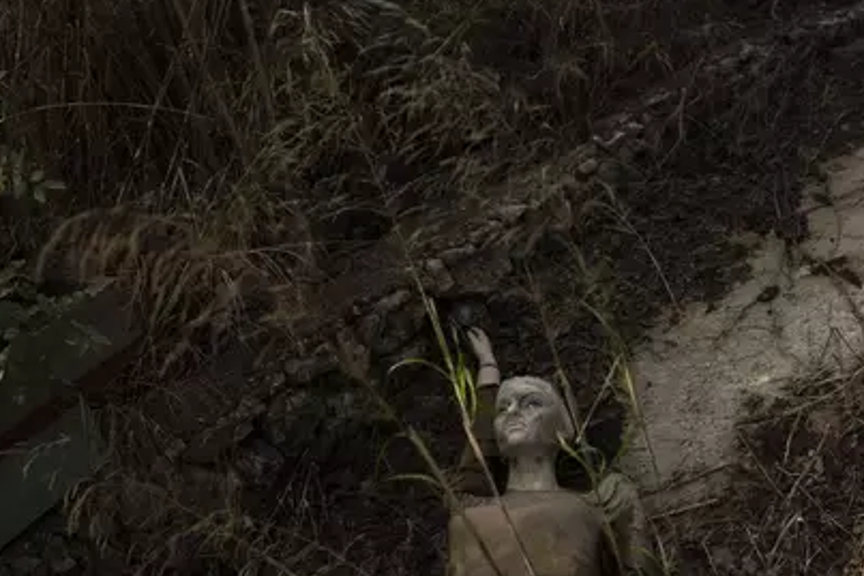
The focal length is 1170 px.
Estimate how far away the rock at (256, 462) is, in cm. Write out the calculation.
Opposite edges: (240, 478), (278, 448)
True span ≈ 12.2 cm
Span in pixels = sqrt((278 - 240)^2 + (478 - 448)^2) = 48 px
Distance from the camera = focal length * true span / span in pixels = 1170 * 12.2 / 48 = 297.4 cm
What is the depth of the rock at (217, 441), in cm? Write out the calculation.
Opposite edges: (188, 462), (247, 418)
True span ≈ 18.0 cm
Span in pixels = sqrt((247 - 188)^2 + (462 - 418)^2) = 74 px
Distance from the camera = focal length * true span / span in pixels = 1170 * 18.0 / 74 = 284.6 cm
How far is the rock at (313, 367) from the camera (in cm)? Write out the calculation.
Opposite edges: (285, 377), (334, 357)
True span ≈ 13.6 cm
Span in pixels = sqrt((334 - 285)^2 + (377 - 357)^2) = 53 px
Distance from the camera = focal length * true span / span in pixels = 1170 * 13.6 / 53 = 300.2 cm
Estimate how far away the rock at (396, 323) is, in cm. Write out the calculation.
Opposite edges: (364, 341), (423, 302)
True span ≈ 19.5 cm
Span in pixels = sqrt((423 - 364)^2 + (341 - 302)^2) = 71 px
Distance from the camera = focal length * true span / span in pixels = 1170 * 19.5 / 71 = 321.3 cm
